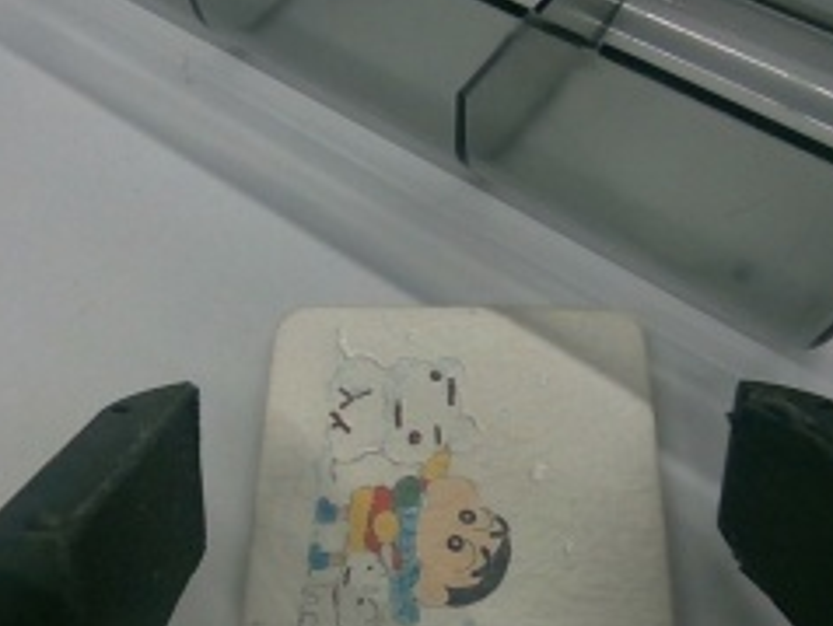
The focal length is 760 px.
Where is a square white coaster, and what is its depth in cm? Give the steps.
Position in the image: (460, 575)
Edge pixels: (260, 499), (659, 510)
Apparent span = √((659 - 260)² + (510 - 499)²) = 399 px
True span ≈ 5.7 cm
Depth = focal length × true span / apparent span = 760 × 5.7 / 399 = 10.9 cm
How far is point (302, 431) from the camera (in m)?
0.11
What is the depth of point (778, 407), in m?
0.08
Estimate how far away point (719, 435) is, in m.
0.11
